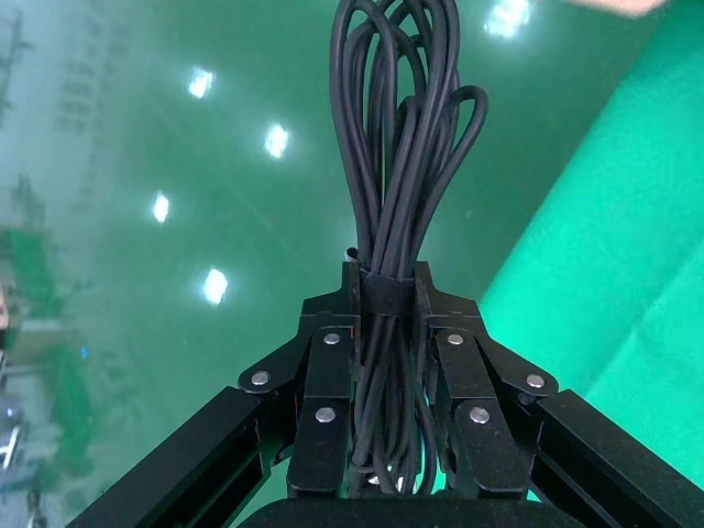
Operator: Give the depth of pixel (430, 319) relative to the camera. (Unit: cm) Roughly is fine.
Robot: 13 cm
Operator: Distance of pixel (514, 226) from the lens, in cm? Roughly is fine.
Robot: 41 cm
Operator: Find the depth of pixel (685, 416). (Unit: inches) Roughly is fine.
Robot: 13 in
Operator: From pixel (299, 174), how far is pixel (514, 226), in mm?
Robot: 315 mm
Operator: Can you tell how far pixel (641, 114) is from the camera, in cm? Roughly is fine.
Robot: 34 cm
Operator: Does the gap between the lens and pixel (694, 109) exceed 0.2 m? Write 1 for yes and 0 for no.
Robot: 1
